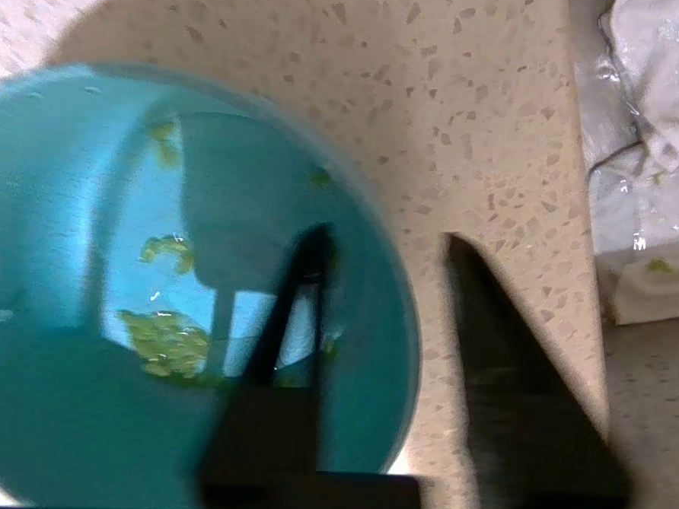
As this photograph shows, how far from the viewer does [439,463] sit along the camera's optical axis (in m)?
0.177

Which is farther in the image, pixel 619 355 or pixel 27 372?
pixel 619 355

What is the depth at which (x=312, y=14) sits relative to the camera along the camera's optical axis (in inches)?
5.55

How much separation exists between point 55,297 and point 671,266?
352 mm

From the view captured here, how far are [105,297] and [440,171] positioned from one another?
0.370 feet

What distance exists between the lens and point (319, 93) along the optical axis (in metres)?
0.146

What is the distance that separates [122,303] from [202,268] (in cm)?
3.1

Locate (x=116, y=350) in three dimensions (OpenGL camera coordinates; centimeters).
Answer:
(-7.3, -3.1, -16.0)

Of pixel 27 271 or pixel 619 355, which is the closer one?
pixel 27 271

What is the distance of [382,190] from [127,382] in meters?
0.102

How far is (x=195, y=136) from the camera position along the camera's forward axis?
13.6cm

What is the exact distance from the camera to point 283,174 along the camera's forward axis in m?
0.139

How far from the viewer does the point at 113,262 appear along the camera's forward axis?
0.498 ft

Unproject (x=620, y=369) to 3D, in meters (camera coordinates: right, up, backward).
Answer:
(0.173, -0.071, -0.298)

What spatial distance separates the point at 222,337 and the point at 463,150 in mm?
96

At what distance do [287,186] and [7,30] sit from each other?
9.4 cm

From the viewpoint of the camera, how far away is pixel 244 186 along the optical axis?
14.0 cm

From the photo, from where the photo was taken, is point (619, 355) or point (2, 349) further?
point (619, 355)

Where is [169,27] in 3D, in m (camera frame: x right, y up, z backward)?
(-0.049, 0.066, -0.143)

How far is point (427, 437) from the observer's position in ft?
0.578

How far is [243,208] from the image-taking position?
14.3 centimetres
